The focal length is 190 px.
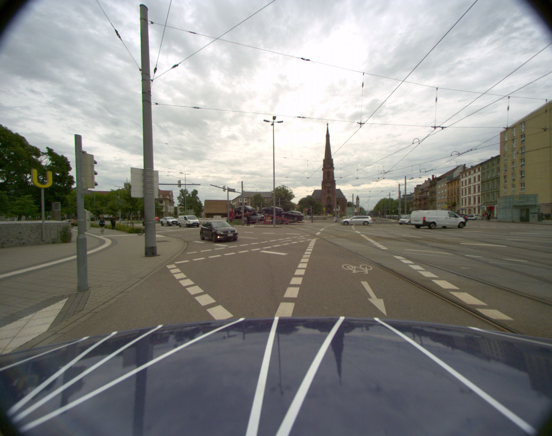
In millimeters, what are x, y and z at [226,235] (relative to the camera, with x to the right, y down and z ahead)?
(-3247, 1010, 12539)

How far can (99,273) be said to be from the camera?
6158mm

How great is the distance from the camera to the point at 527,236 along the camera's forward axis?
13.2 m

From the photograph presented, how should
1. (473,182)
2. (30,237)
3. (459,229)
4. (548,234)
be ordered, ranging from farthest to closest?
(473,182), (459,229), (548,234), (30,237)

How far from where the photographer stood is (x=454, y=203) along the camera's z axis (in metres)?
76.5

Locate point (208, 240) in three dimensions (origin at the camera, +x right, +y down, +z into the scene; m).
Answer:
(-5.29, 1.58, 15.01)

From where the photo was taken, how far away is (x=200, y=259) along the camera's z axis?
819 cm

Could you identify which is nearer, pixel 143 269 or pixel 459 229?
pixel 143 269

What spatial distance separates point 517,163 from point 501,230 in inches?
1851

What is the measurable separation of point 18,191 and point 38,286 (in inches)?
2173

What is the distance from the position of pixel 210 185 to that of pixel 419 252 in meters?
24.6

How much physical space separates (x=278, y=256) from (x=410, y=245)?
6960mm

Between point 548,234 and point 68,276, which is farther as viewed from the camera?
point 548,234

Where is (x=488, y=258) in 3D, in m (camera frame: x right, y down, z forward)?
(7.37, 1.35, 6.76)

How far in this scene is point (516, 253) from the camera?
749 cm

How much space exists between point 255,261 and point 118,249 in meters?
8.61

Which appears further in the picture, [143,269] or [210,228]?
[210,228]

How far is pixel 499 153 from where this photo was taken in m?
51.1

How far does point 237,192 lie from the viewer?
100ft

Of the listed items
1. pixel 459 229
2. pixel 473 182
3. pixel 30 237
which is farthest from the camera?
pixel 473 182

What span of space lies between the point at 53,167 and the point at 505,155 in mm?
104122

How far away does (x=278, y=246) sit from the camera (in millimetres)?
10686

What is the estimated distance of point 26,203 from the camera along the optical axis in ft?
98.8
